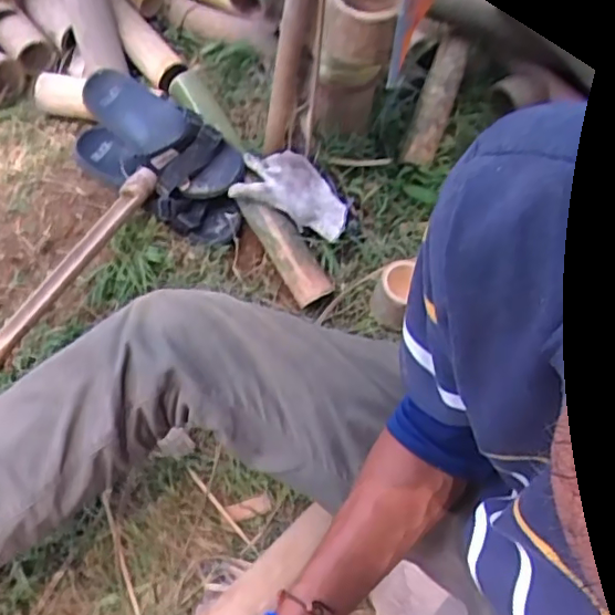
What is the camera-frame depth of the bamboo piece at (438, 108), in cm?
107.5
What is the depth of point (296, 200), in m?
0.926
